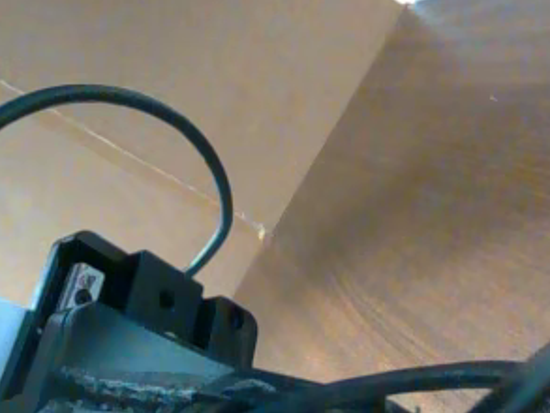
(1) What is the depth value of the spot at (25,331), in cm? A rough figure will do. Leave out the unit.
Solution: 16
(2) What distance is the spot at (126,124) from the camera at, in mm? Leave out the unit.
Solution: 886
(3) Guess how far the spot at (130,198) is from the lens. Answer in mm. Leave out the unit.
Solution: 906
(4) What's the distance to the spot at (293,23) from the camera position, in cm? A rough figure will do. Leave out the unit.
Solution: 92
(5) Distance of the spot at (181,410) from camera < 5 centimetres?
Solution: No
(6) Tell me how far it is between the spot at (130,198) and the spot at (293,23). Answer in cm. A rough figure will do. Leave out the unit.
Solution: 36
